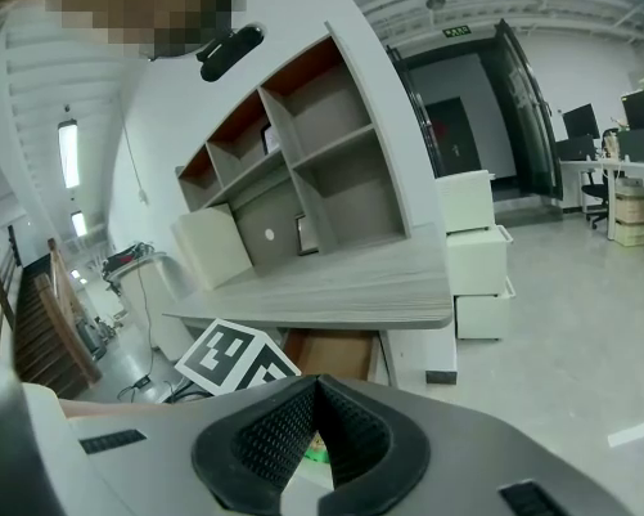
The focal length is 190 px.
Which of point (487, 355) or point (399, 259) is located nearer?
point (399, 259)

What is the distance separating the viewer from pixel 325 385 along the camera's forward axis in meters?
0.09

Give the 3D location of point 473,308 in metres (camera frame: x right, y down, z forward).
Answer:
(0.720, 0.224, 0.760)

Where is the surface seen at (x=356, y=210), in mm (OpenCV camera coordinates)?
(110, -153, 611)

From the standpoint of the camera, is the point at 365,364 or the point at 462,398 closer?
the point at 365,364

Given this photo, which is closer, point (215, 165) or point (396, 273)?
point (396, 273)

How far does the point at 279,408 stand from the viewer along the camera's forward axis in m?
0.07

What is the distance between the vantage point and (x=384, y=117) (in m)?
0.47

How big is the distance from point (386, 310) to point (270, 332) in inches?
10.39

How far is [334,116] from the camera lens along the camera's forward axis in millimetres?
526

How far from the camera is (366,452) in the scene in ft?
0.18

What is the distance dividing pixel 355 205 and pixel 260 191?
0.39m

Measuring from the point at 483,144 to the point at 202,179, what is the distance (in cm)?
458.8

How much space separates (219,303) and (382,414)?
0.53 meters

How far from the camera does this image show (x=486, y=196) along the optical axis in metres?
0.71

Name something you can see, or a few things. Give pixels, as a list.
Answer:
- green sign (456, 31)

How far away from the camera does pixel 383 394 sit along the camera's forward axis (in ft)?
0.24

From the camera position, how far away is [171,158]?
944 mm
